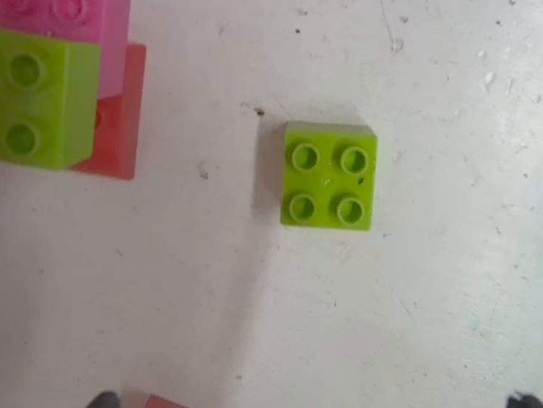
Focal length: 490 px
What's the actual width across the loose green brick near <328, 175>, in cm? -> 3.1 centimetres
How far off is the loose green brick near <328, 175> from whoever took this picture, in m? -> 0.166 metres
